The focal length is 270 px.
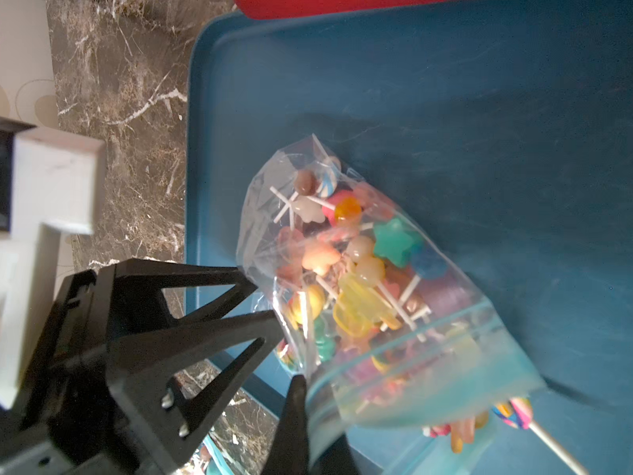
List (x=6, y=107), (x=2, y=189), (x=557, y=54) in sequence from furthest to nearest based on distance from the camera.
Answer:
(x=6, y=107) → (x=557, y=54) → (x=2, y=189)

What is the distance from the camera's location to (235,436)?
267 millimetres

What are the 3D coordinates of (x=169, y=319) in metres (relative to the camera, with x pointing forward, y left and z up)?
(0.164, 0.092, -0.048)

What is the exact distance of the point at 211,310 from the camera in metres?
0.18

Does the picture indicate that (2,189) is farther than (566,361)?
No

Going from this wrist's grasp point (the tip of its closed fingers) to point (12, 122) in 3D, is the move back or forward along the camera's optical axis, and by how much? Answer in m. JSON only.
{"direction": "back", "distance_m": 0.018}

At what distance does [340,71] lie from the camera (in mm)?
153

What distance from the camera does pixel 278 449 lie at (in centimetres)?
6.3

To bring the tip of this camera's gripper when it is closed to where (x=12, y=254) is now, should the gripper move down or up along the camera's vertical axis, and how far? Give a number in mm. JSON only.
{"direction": "up", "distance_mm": 45}

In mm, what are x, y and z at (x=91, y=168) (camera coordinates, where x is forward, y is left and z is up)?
(85, 74, 21)

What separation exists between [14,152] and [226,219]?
0.15m

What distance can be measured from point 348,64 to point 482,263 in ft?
0.40

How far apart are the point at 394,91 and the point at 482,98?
0.134ft

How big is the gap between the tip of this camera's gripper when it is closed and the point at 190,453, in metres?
0.08

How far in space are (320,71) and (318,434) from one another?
0.551ft

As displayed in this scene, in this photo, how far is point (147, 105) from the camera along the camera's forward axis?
0.28 metres

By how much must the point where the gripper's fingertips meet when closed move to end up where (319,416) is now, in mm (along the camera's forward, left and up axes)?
(-22, -3, 4)

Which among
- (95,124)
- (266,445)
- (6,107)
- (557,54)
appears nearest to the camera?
(557,54)

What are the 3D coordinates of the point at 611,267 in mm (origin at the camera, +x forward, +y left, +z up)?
(106, -113, -11)

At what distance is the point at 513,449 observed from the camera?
0.13 meters

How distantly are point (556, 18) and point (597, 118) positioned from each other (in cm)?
3.9

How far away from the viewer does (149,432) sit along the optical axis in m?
0.10

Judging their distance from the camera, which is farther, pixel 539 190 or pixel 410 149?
pixel 410 149

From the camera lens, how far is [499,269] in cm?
12.5

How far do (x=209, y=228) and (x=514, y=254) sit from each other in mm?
219

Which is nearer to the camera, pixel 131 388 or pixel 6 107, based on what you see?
pixel 131 388

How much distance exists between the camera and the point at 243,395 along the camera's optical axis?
0.25 m
